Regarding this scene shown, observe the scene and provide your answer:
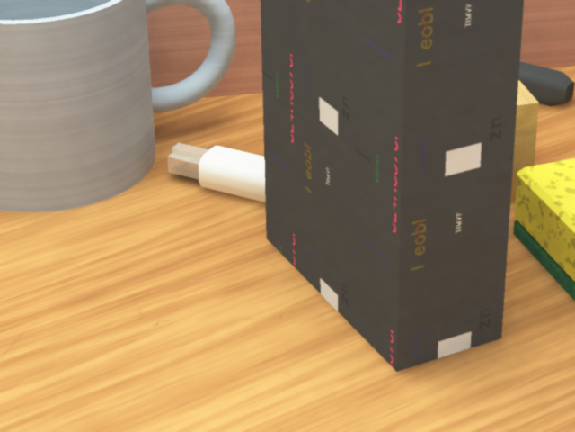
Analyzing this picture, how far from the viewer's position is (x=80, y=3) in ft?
1.991

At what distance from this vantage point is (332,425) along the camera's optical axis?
45.0 cm

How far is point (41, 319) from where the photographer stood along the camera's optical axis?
0.502 meters

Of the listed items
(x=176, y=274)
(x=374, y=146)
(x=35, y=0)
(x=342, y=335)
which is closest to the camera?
(x=374, y=146)

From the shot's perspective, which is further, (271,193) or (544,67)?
(544,67)

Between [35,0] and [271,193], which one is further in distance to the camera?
[35,0]

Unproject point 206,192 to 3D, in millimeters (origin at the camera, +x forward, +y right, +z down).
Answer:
(576, -31, -9)

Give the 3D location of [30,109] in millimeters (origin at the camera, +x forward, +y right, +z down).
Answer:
(543, -92, -38)

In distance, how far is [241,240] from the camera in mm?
544

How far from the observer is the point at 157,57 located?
635mm

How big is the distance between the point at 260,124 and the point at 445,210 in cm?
18.6

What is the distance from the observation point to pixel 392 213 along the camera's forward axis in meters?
0.449

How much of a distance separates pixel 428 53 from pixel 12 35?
0.566 feet

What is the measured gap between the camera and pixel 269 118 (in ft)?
1.687

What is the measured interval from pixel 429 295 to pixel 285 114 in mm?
82

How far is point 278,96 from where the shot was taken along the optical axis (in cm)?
50.3

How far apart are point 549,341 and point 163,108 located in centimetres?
19.5
